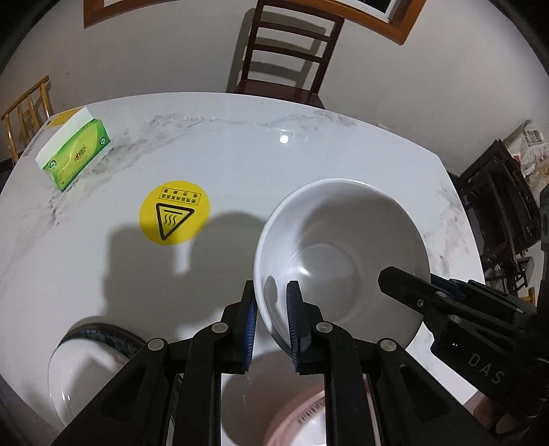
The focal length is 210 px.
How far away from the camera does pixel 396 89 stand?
2.684 feet

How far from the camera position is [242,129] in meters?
0.347

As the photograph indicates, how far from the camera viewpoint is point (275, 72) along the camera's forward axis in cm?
79.3

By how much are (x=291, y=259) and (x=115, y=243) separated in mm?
225

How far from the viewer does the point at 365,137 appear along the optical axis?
0.425 m

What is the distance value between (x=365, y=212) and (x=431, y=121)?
4.909ft

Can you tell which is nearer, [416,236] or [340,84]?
[416,236]

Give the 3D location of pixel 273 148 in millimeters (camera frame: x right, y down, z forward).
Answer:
(0, -143, 338)

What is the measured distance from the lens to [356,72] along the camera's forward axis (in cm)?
76.6

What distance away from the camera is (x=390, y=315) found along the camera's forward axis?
0.408 feet

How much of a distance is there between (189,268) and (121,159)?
234mm

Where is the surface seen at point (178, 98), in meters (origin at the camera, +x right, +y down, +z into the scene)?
(-0.214, -0.302, 0.368)

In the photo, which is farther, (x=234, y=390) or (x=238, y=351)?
(x=234, y=390)

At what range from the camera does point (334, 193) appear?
0.432ft

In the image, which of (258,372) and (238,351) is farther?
(258,372)

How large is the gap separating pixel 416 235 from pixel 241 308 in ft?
0.391

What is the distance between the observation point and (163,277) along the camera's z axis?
21.5 cm

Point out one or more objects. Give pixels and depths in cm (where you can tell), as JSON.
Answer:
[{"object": "marble table", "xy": [240, 144], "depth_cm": 32.7}, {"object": "dark wooden chair", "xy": [288, 51], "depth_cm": 60.9}, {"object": "white bowl", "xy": [343, 247], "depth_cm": 15.9}, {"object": "dark-rimmed white plate", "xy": [85, 370]}, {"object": "green tissue box", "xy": [75, 151]}, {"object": "round yellow hot-surface sticker", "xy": [174, 212], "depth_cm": 25.3}]
